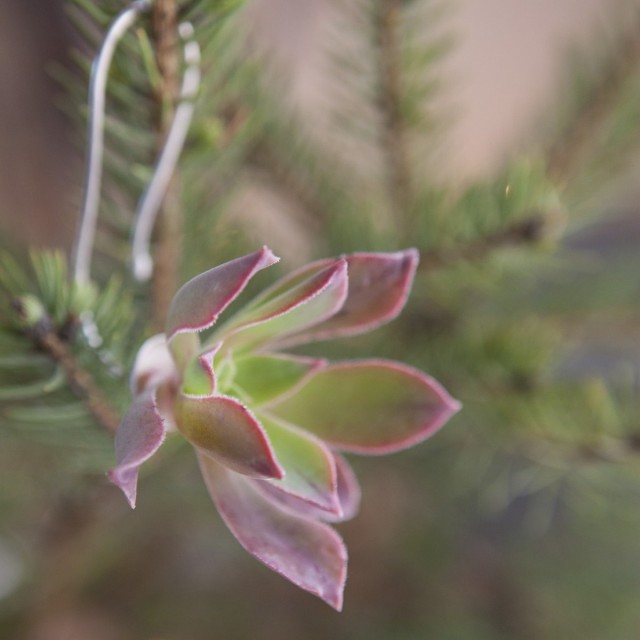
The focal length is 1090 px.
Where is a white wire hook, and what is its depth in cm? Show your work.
Pixel: (166, 158)
Edges: (136, 278), (192, 26)
Size in the image = sqrt((192 - 136)^2 + (278 - 26)^2) = 258 px
Physical size ≈ 5.4 cm
Distance from the camera = focal length * physical size / size in the image = 1090 * 5.4 / 258 = 22.8 cm
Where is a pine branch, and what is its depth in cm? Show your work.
Pixel: (487, 244)
Edges: (419, 266), (546, 225)
Size in the image = sqrt((546 - 419)^2 + (266 - 225)^2) = 133 px
Physical size ≈ 3.2 cm
Distance from the camera = focal length * physical size / size in the image = 1090 * 3.2 / 133 = 26.2 cm
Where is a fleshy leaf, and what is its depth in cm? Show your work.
Pixel: (369, 406)
Edges: (271, 406), (459, 406)
Size in the image = 459 - 271 = 188 px
Physical size ≈ 3.6 cm
Distance from the camera = focal length * physical size / size in the image = 1090 * 3.6 / 188 = 20.9 cm
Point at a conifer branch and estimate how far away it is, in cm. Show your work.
Pixel: (72, 371)
Edges: (17, 300), (116, 429)
Size in the image = sqrt((116 - 17)^2 + (429 - 300)^2) = 163 px
Physical size ≈ 3.2 cm
Distance from the camera = focal length * physical size / size in the image = 1090 * 3.2 / 163 = 21.4 cm
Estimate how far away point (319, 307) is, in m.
0.193
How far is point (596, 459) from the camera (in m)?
0.279
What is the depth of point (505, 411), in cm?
29.6
